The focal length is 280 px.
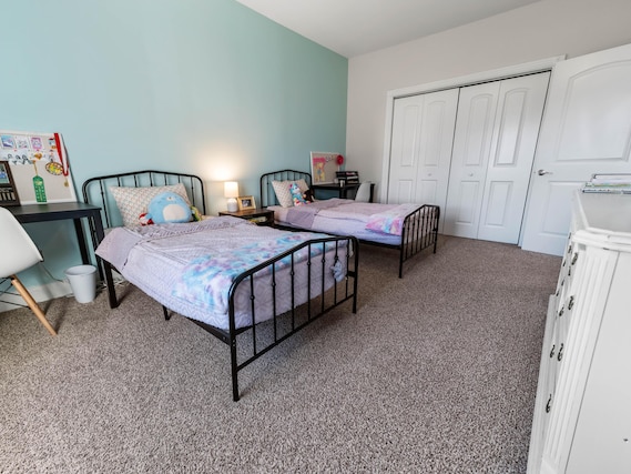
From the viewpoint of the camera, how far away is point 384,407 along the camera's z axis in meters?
1.28

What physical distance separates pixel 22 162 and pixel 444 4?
4234 millimetres

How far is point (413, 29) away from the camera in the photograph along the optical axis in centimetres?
366

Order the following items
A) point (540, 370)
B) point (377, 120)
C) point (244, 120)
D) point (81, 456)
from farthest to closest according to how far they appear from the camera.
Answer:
point (377, 120)
point (244, 120)
point (540, 370)
point (81, 456)

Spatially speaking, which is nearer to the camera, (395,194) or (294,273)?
(294,273)

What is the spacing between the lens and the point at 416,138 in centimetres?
431

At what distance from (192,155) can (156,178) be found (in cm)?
44

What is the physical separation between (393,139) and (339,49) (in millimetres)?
1579

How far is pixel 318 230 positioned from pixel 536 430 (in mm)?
2375

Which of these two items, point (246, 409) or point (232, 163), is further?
point (232, 163)

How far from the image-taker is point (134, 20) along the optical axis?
2397 mm

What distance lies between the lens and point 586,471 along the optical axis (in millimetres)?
755

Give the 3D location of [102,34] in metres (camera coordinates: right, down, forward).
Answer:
(-1.73, -1.64, 2.25)

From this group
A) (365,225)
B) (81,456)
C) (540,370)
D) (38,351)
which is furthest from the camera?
(365,225)

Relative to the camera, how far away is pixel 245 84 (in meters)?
3.30

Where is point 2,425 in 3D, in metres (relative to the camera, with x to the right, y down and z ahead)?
(-1.32, 0.80, 1.16)

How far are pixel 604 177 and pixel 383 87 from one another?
3.00 m

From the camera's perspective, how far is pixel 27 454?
3.44 ft

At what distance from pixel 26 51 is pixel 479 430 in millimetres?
3546

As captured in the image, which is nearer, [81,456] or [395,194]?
[81,456]

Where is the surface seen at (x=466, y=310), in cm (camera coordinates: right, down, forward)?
(114, 55, 214)

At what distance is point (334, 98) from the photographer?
4.57m

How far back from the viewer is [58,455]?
3.44ft
